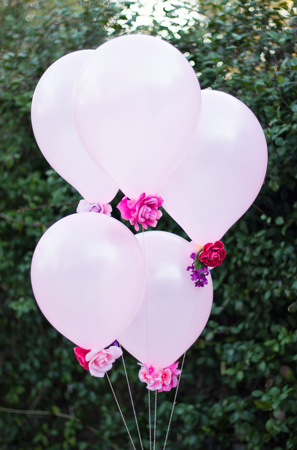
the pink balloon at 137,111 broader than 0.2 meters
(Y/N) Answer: Y.
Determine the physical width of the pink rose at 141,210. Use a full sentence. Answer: The estimated width of the pink rose at 141,210 is 0.1 meters.
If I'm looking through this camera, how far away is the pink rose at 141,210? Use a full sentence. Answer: The pink rose at 141,210 lies at roughly 1.5 meters from the camera.
